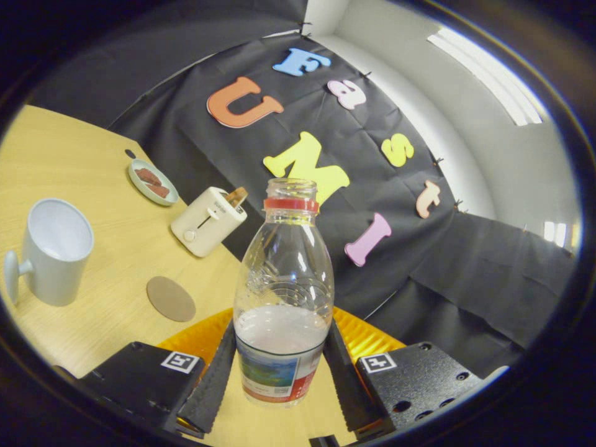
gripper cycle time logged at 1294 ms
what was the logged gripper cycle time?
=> The logged gripper cycle time was 1294 ms.
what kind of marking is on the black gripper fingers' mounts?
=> black and white square fiducial-style tags
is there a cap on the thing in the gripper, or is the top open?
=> no cap, top is open
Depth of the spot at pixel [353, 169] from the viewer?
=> 0.927 metres
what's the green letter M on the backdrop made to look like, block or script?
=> the M is yellow, not green; block style
